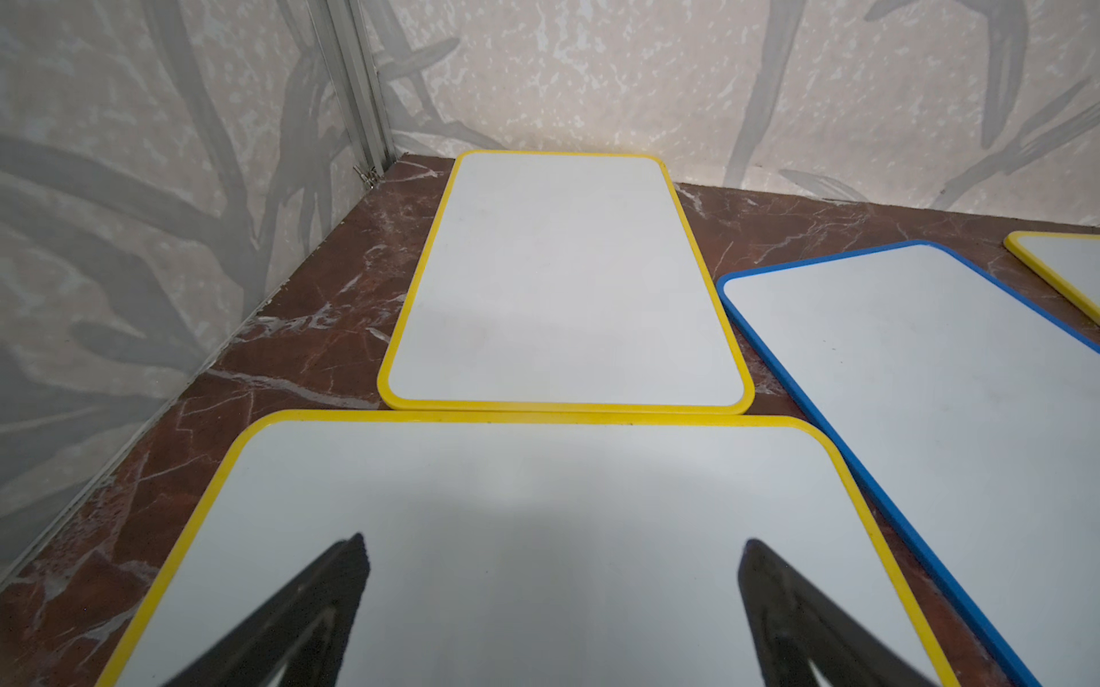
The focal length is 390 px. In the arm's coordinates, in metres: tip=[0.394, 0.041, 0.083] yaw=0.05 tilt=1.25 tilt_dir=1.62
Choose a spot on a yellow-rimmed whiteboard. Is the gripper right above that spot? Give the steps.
Yellow-rimmed whiteboard: pixel (556, 535)
Going straight down, the gripper lands at: (544, 624)
Offset right in the image ≈ 0.004 m
Offset up in the image ≈ 0.030 m
Image right, in the arm's axes = (cos(yaw), sin(yaw)) = (cos(0.05), sin(0.05)) = (0.999, 0.050)
Image up, in the arm's axes = (-sin(yaw), cos(yaw)) = (-0.050, 0.999)
Move = offset right · image right + offset up · image up = 0.004 · (0.999, 0.050) + 0.030 · (-0.050, 0.999) = (0.002, 0.030) m
New position = tip + move = (0.394, 0.041) + (0.002, 0.030) = (0.396, 0.071) m
Length of the move = √(0.002² + 0.030²) = 0.030 m
Lined up (within 0.02 m)? 0.030 ≥ 0.02, so no
